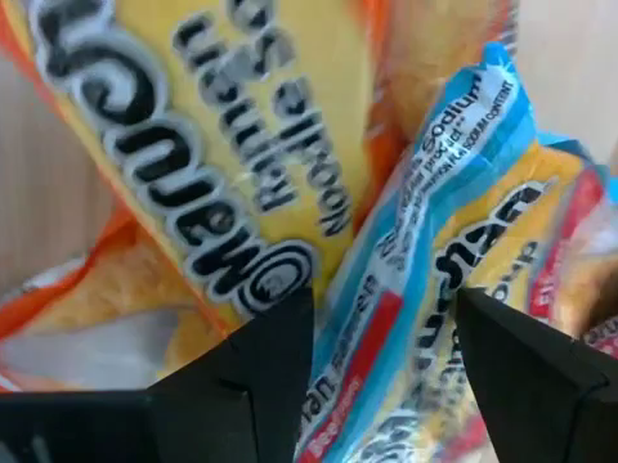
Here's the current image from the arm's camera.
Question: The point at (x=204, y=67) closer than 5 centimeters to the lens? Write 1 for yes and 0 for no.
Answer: 0

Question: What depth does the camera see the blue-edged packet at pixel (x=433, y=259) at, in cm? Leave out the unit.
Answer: 9.5

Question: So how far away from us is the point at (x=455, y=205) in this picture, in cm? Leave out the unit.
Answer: 9.3

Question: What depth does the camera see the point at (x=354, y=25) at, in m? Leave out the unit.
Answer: 0.078

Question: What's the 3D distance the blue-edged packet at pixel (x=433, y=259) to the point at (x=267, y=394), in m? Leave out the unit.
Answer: 0.049

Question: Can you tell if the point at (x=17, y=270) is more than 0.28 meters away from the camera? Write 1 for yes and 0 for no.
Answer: 0

